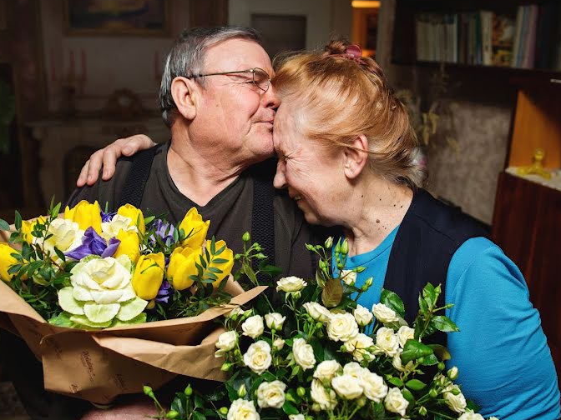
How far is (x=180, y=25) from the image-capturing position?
563cm

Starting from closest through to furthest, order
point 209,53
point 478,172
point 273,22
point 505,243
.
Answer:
point 209,53 → point 505,243 → point 478,172 → point 273,22

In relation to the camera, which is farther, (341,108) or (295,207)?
(295,207)

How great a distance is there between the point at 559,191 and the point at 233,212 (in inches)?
74.1

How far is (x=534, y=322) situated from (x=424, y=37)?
10.0 feet

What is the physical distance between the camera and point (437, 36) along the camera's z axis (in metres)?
3.63

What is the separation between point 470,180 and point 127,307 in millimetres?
3358

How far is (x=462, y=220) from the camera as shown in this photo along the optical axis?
1229mm

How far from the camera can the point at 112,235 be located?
0.98 metres

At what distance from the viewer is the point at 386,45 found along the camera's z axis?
447 cm

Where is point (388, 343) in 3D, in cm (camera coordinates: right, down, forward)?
(16, 20, 85)

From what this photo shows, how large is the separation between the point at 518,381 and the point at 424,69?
11.2 feet

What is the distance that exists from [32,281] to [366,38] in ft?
24.2

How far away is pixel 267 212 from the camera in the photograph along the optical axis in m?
1.47

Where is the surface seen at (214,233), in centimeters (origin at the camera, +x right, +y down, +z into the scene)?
(-18, 6, 148)

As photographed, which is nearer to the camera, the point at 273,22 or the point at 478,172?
the point at 478,172

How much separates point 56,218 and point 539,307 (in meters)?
2.59

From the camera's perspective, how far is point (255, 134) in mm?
1426

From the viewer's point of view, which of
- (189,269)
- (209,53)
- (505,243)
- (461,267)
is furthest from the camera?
(505,243)

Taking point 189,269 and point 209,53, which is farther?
point 209,53

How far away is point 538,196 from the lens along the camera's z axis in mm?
2824

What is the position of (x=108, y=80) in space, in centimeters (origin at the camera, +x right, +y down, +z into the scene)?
(-176, -133, 557)

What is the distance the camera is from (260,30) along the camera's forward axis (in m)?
5.16
